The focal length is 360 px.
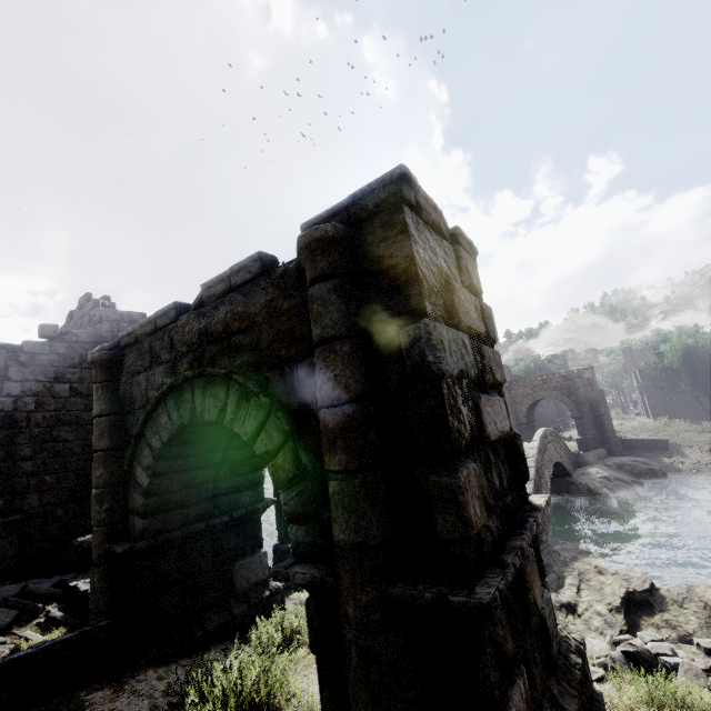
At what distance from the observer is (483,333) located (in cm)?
467

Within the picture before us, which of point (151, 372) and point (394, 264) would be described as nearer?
point (394, 264)

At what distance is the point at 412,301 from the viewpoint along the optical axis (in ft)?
10.8

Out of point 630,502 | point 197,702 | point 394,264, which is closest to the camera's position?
point 394,264

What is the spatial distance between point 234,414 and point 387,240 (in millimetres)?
2949

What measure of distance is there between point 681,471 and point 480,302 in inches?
1036

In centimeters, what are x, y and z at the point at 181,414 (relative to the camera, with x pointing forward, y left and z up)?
(548, 268, -92)

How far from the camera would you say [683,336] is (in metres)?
30.5

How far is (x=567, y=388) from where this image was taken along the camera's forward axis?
2908cm

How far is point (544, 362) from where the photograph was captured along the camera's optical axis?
67.1 metres

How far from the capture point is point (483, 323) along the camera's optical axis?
16.0 feet

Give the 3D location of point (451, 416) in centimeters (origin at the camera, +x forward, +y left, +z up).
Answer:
(309, -83, -53)

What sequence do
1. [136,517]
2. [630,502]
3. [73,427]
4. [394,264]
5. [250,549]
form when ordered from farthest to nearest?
[630,502], [73,427], [250,549], [136,517], [394,264]

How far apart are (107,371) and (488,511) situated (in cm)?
694

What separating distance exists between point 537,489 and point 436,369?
13.3 meters

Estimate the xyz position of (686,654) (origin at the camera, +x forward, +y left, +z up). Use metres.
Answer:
(6.32, -5.88, -5.32)

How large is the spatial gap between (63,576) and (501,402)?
35.8 ft

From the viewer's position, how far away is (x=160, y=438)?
19.0ft

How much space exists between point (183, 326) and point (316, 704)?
5.35m

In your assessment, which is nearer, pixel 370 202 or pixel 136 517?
pixel 370 202

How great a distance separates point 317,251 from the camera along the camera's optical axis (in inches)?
144

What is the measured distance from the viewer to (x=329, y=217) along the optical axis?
3.94m

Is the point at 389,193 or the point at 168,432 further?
the point at 168,432
